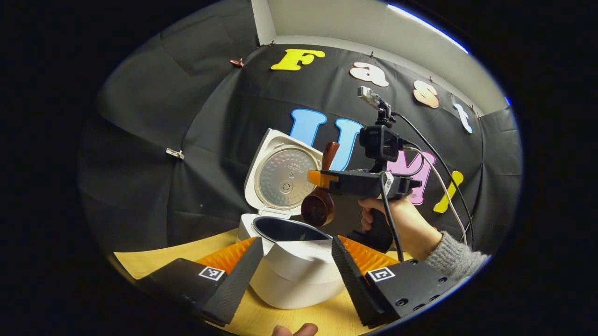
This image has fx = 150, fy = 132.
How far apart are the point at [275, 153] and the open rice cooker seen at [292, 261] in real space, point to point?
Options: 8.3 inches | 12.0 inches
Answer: 12.0 inches
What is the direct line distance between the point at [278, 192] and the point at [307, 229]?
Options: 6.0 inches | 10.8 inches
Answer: 6.0 inches
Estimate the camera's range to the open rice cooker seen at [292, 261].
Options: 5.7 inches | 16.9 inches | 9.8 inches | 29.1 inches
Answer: 5.7 inches
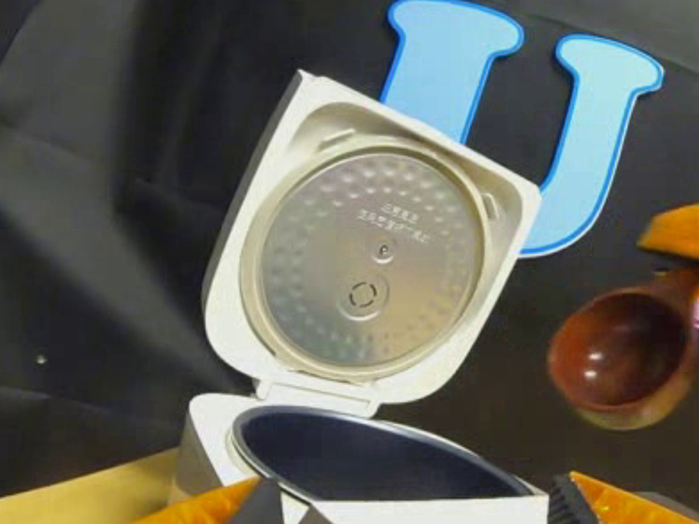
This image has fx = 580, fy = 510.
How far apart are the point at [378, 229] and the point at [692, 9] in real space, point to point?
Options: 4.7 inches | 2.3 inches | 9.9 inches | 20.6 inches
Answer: 20.6 inches
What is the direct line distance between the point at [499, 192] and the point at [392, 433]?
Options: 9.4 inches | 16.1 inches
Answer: 9.4 inches
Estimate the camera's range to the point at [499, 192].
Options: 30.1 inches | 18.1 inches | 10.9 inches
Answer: 18.1 inches
